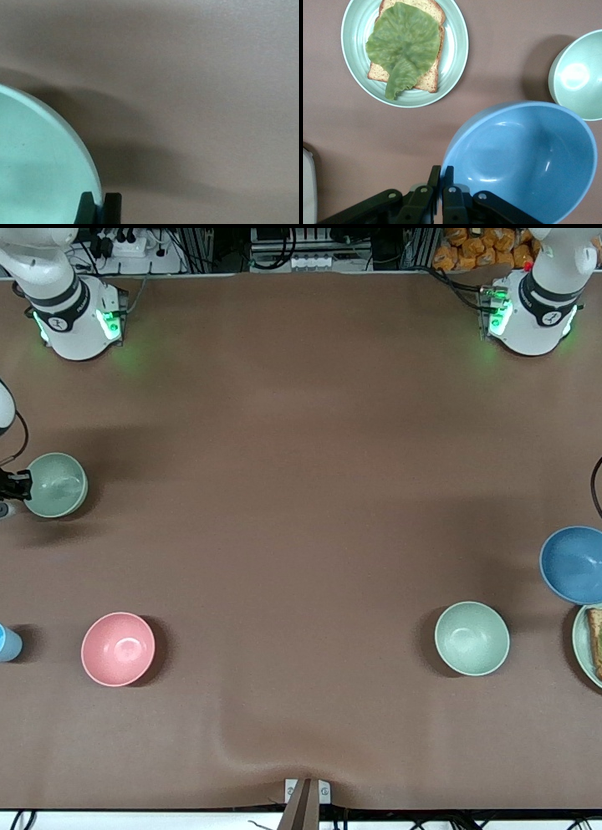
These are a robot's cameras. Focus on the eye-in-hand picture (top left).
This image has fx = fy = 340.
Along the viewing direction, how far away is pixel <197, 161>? about 18.7cm
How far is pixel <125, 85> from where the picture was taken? about 17.5cm
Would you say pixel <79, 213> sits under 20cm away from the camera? yep
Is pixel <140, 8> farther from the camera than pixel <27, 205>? nope
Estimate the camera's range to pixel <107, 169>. about 19.4cm
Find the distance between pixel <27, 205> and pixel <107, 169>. about 5.7cm
